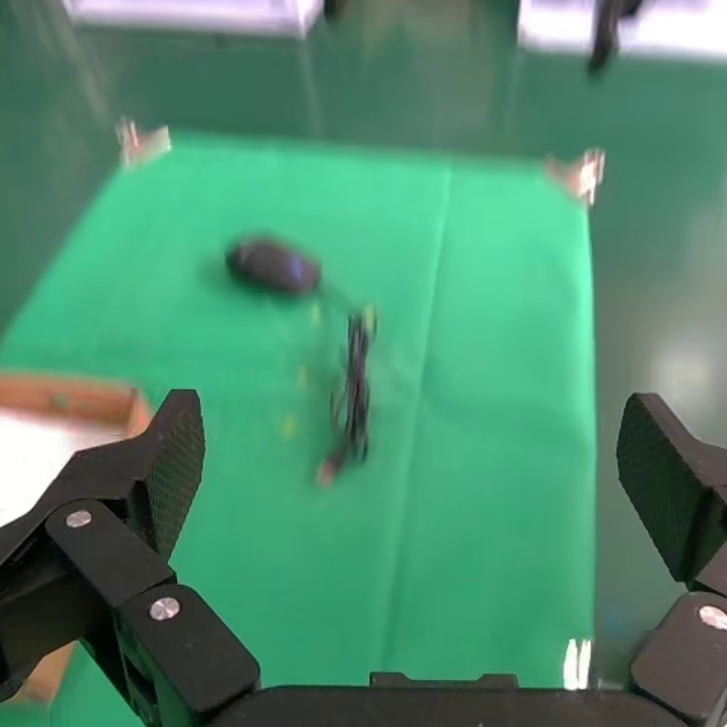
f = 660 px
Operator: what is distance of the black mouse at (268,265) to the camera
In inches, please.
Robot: The range from the camera to the black mouse at (268,265) is 25.9 in.
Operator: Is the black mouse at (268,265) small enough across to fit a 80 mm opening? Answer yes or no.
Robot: Yes.
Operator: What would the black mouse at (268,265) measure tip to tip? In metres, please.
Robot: At full length, the black mouse at (268,265) measures close to 0.097 m.
